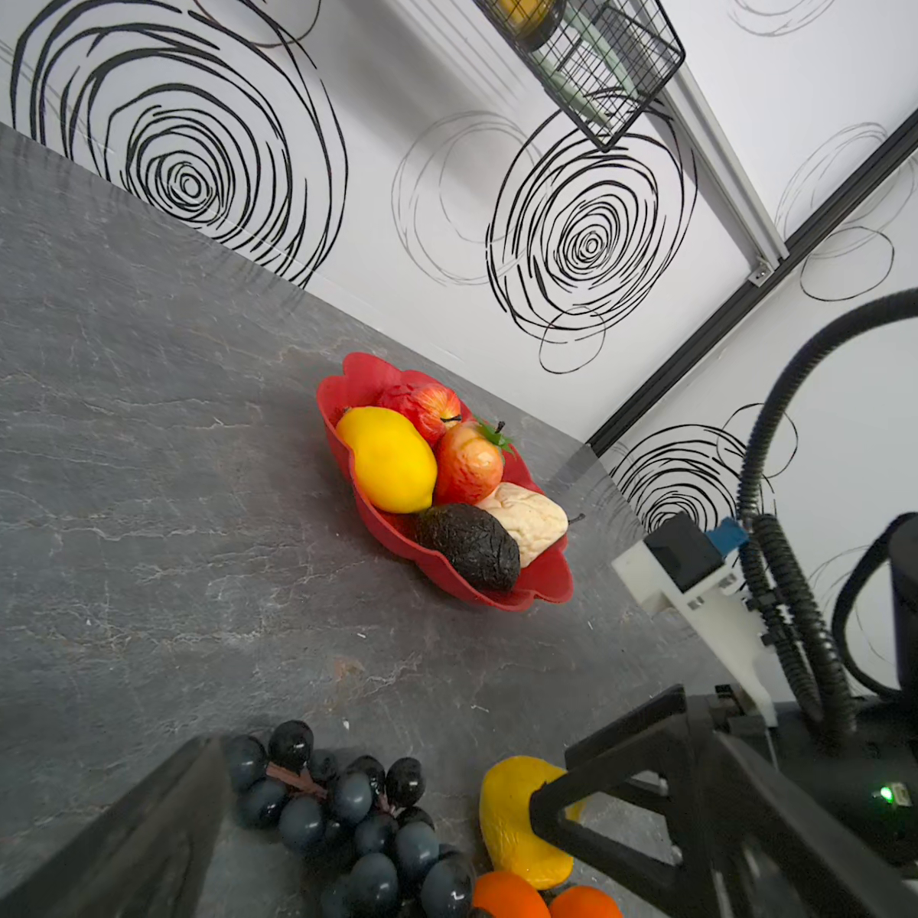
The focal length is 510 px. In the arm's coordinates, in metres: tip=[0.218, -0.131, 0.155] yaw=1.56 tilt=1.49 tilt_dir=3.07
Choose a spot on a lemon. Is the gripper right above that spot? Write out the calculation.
Lemon: at (396, 470)
Spot straight below the gripper: below the image
Offset right in the image ≈ 0.030 m
Offset up in the image ≈ 0.254 m
Image right, in the arm's axes = (cos(yaw), sin(yaw)) = (cos(1.56), sin(1.56)) = (0.011, 1.000)
Image up, in the arm's axes = (-sin(yaw), cos(yaw)) = (-1.000, 0.011)
Move = offset right × image right + offset up × image up = 0.030 × (0.011, 1.000) + 0.254 × (-1.000, 0.011) = (-0.254, 0.033) m
New position = tip + move = (0.218, -0.131) + (-0.254, 0.033) = (-0.036, -0.098) m
Distance to move = √((-0.254)² + 0.033²) = 0.256 m
Lined up (within 0.02 m)? 0.256 ≥ 0.02, so no
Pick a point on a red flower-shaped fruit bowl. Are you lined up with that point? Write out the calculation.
Red flower-shaped fruit bowl: at (350, 390)
Spot straight below the gripper: below the image
Offset right in the image ≈ -0.019 m
Offset up in the image ≈ 0.326 m
Image right, in the arm's axes = (cos(yaw), sin(yaw)) = (cos(1.56), sin(1.56)) = (0.011, 1.000)
Image up, in the arm's axes = (-sin(yaw), cos(yaw)) = (-1.000, 0.011)
Move = offset right × image right + offset up × image up = -0.019 × (0.011, 1.000) + 0.326 × (-1.000, 0.011) = (-0.326, -0.015) m
New position = tip + move = (0.218, -0.131) + (-0.326, -0.015) = (-0.108, -0.146) m
Distance to move = √((-0.326)² + (-0.015)²) = 0.326 m
Lined up (within 0.02 m)? 0.326 ≥ 0.02, so no
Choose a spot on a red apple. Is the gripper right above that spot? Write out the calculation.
Red apple: at (427, 403)
Spot straight below the gripper: below the image
Offset right in the image ≈ 0.035 m
Offset up in the image ≈ 0.322 m
Image right, in the arm's axes = (cos(yaw), sin(yaw)) = (cos(1.56), sin(1.56)) = (0.011, 1.000)
Image up, in the arm's axes = (-sin(yaw), cos(yaw)) = (-1.000, 0.011)
Move = offset right × image right + offset up × image up = 0.035 × (0.011, 1.000) + 0.322 × (-1.000, 0.011) = (-0.322, 0.039) m
New position = tip + move = (0.218, -0.131) + (-0.322, 0.039) = (-0.104, -0.092) m
Distance to move = √((-0.322)² + 0.039²) = 0.324 m
Lined up (within 0.02 m)? 0.324 ≥ 0.02, so no
